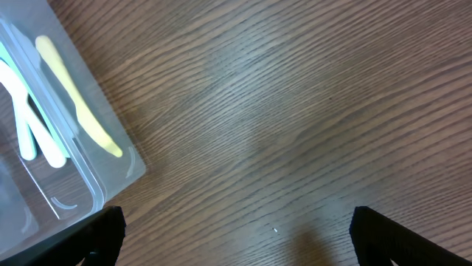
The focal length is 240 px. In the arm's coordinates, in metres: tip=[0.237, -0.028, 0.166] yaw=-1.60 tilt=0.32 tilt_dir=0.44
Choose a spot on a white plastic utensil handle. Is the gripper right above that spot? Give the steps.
White plastic utensil handle: pixel (10, 80)
Where the gripper would land: (258, 141)
Error right in the image ≈ -0.316 m
Error up in the image ≈ 0.068 m
Image right, in the arm's axes = (cos(yaw), sin(yaw)) = (cos(-1.60), sin(-1.60)) = (-0.029, -1.000)
Image up, in the arm's axes = (-sin(yaw), cos(yaw)) = (1.000, -0.029)
Move = error right × image right + error up × image up = -0.316 × (-0.029, -1.000) + 0.068 × (1.000, -0.029) = (0.077, 0.314) m
New position = tip + move = (0.237, -0.028) + (0.077, 0.314) = (0.314, 0.286) m
Length of the move = √(0.077² + 0.314²) = 0.323 m
Lined up (within 0.02 m)? 0.323 ≥ 0.02, so no
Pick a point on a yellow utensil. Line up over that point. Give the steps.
Yellow utensil: pixel (89, 123)
Where the gripper would land: (258, 141)
Error right in the image ≈ -0.203 m
Error up in the image ≈ 0.017 m
Image right, in the arm's axes = (cos(yaw), sin(yaw)) = (cos(-1.60), sin(-1.60)) = (-0.029, -1.000)
Image up, in the arm's axes = (-sin(yaw), cos(yaw)) = (1.000, -0.029)
Move = error right × image right + error up × image up = -0.203 × (-0.029, -1.000) + 0.017 × (1.000, -0.029) = (0.023, 0.203) m
New position = tip + move = (0.237, -0.028) + (0.023, 0.203) = (0.260, 0.175) m
Length of the move = √(0.023² + 0.203²) = 0.204 m
Already lined up (within 0.02 m)? 0.204 ≥ 0.02, so no
